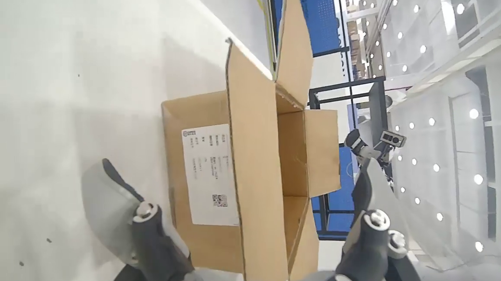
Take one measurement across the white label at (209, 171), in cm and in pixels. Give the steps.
Actual size: about 12.3 cm
Edge pixels: (204, 127), (215, 225)
Size in pixels = sqrt((215 - 204)^2 + (225 - 127)^2) = 99 px
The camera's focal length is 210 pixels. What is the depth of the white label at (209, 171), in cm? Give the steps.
Distance = focal length * actual size / size in pixels = 210 * 12.3 / 99 = 26.1 cm
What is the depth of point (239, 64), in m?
0.130
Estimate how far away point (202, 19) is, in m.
0.389
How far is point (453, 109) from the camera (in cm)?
496.5
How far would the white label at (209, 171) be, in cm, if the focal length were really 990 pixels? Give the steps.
Distance = focal length * actual size / size in pixels = 990 * 12.3 / 99 = 123.0 cm
